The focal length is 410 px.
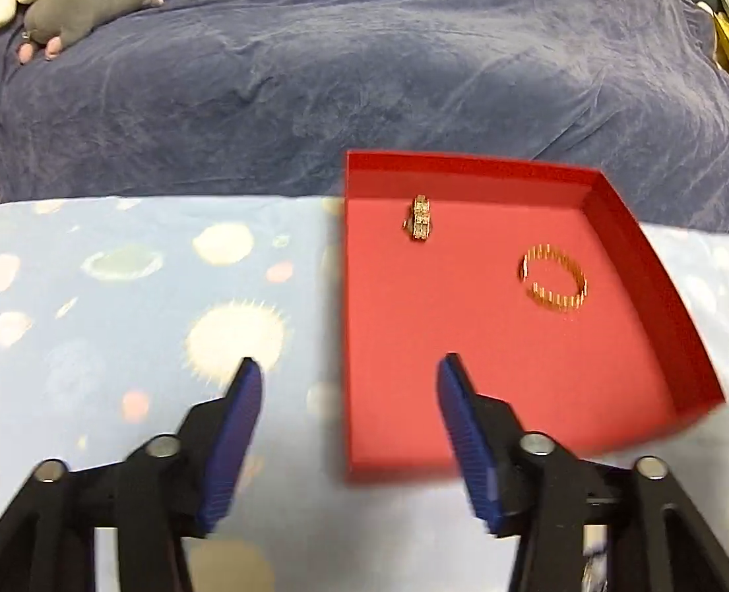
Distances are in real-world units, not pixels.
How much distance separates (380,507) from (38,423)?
0.710 ft

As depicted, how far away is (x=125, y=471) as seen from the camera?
6.5 cm

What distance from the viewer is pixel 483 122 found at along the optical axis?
2.288 feet

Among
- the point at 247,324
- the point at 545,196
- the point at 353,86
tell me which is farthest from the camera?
the point at 353,86

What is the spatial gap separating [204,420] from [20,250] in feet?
1.110

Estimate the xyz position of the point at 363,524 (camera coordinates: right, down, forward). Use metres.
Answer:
(0.000, 0.116, 0.185)

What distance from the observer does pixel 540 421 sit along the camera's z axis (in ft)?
0.739

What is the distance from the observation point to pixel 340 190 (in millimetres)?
786

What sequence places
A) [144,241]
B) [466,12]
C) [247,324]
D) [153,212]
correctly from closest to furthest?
[247,324] → [144,241] → [153,212] → [466,12]

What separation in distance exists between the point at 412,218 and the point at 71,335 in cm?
27.6

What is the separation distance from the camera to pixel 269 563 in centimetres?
16.7

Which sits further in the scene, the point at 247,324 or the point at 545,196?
the point at 545,196

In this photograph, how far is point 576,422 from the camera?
224mm

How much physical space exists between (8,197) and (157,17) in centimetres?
61.0

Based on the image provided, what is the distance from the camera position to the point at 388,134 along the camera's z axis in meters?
0.717

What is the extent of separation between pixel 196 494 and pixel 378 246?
25.7 centimetres

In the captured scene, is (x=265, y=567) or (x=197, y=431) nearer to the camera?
(x=197, y=431)

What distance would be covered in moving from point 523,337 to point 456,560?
0.152m

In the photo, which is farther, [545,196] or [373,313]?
[545,196]

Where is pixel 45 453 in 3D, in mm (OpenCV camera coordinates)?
(-193, 101, 180)

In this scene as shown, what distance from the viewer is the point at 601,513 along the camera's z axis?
6.6cm

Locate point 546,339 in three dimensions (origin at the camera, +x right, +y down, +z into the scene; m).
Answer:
(0.126, 0.032, 0.264)

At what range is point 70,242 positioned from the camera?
11.33 inches
